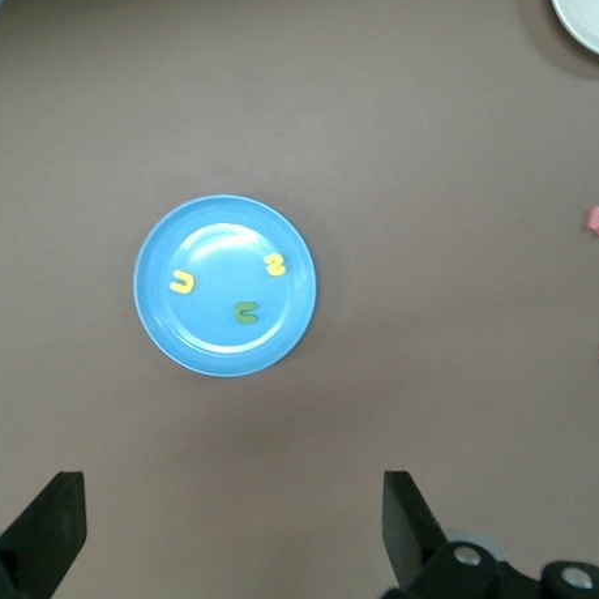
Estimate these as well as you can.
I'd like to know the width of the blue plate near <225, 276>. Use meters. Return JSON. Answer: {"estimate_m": 0.196}
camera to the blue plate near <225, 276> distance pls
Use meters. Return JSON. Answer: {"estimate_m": 0.565}
